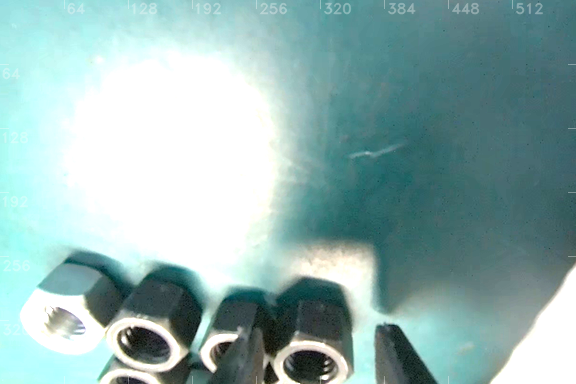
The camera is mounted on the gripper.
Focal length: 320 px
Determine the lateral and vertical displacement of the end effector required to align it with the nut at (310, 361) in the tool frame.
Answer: Left 0 mm and down 4 mm.
